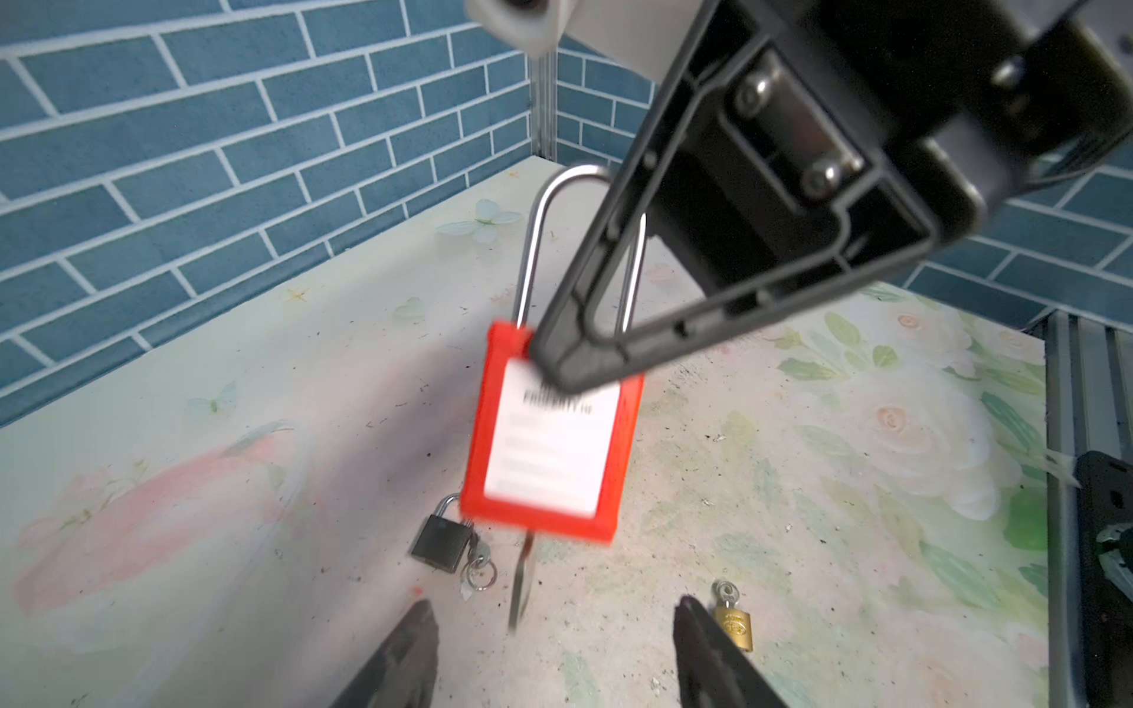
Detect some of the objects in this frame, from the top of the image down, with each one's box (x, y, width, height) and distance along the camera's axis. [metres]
- black padlock: [411, 494, 63, 79], 0.272 m
- small brass padlock: [713, 580, 40, 72], 0.245 m

